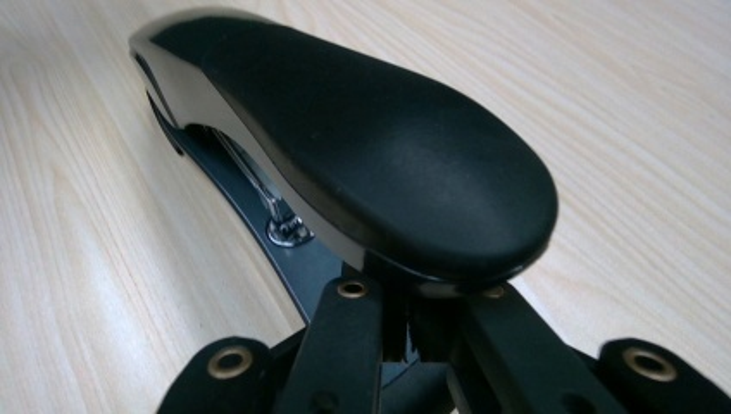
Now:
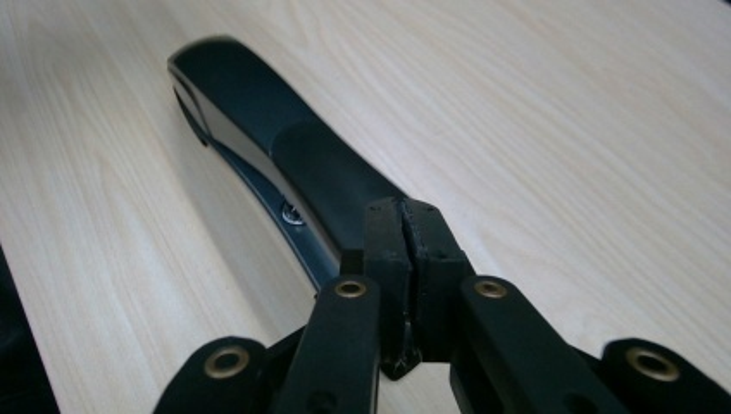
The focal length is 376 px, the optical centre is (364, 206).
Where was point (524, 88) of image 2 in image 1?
[546, 87]
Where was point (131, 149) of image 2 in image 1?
[94, 160]
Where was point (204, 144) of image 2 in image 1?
[179, 152]
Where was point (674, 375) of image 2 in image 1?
on the gripper
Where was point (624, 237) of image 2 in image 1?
[681, 253]
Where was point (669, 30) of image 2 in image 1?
[699, 24]
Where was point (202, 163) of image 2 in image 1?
[176, 174]
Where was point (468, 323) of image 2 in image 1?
on the gripper
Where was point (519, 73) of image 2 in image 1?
[538, 71]
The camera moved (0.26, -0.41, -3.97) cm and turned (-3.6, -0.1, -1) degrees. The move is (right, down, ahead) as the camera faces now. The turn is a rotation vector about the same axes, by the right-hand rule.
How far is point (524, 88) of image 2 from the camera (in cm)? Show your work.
In image 1: (546, 87)
Lens distortion: small
Corrected for the turn = (546, 87) rotated by (3.6, 0.1, 1) degrees = (553, 64)
Disparity in x = 553 - 524 = 29 px
Pixels from centre = 553 - 364 = 189 px
Depth = (focal length * move right - pixels from centre * move ahead) / disparity = (376 * 0.26 - 189 * (-3.97)) / 29 = (97.76 - (-750.33)) / 29 = 848.09 / 29 = 29.2 cm
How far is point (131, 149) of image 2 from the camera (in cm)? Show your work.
In image 1: (94, 160)
Lens distortion: small
Corrected for the turn = (94, 160) rotated by (3.6, 0.1, 1) degrees = (93, 131)
Disparity in x = 93 - 131 = -38 px
Pixels from centre = 93 - 364 = -271 px
Depth = (focal length * move right - pixels from centre * move ahead) / disparity = (376 * 0.26 - (-271) * (-3.97)) / (-38) = (97.76 - 1075.87) / (-38) = -978.11 / (-38) = 25.7 cm
